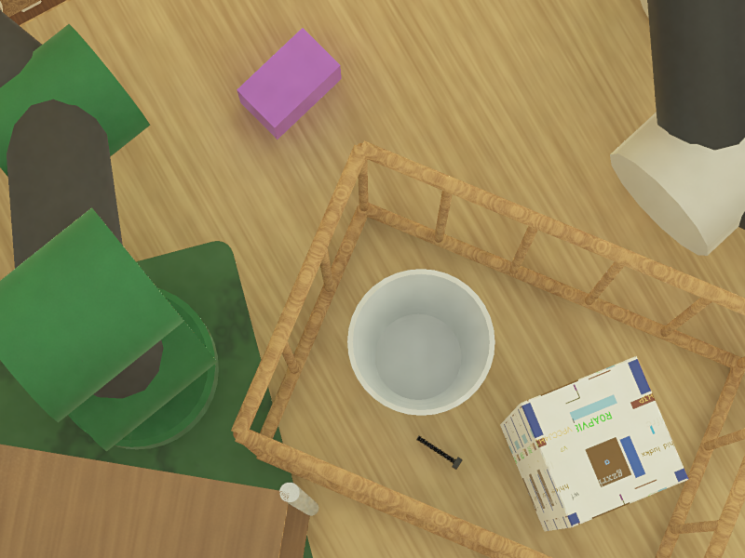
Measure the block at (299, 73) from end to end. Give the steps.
True span ≈ 6.0 cm
Endpoints: (255, 116), (324, 50)
Span in the image = √((324 − 255)² + (116 − 50)²) = 95 px
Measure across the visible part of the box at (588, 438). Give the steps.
True span ≈ 7.1 cm
Endpoints: (566, 384), (617, 508)
Span in the image = √((617 − 566)² + (508 − 384)²) = 134 px
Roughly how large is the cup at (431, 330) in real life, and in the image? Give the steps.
True span ≈ 8.5 cm
Endpoints: (369, 393), (472, 290)
Span in the image = √((472 − 369)² + (393 − 290)²) = 146 px
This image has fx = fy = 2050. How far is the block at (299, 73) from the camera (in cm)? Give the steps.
Depth = focal length × true span ÷ span in the image = 2050 × 6.0 ÷ 95 = 129.5 cm
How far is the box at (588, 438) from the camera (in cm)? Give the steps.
Depth = focal length × true span ÷ span in the image = 2050 × 7.1 ÷ 134 = 108.6 cm
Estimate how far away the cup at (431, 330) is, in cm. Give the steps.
Depth = focal length × true span ÷ span in the image = 2050 × 8.5 ÷ 146 = 119.3 cm
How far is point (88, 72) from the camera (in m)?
1.156
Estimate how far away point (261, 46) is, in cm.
131.4
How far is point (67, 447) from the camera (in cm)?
127.8
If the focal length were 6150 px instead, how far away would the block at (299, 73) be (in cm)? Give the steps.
Depth = focal length × true span ÷ span in the image = 6150 × 6.0 ÷ 95 = 388.4 cm
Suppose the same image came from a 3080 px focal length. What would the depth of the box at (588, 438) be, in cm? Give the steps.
Depth = focal length × true span ÷ span in the image = 3080 × 7.1 ÷ 134 = 163.2 cm
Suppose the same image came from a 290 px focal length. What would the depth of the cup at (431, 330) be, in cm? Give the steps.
Depth = focal length × true span ÷ span in the image = 290 × 8.5 ÷ 146 = 16.9 cm
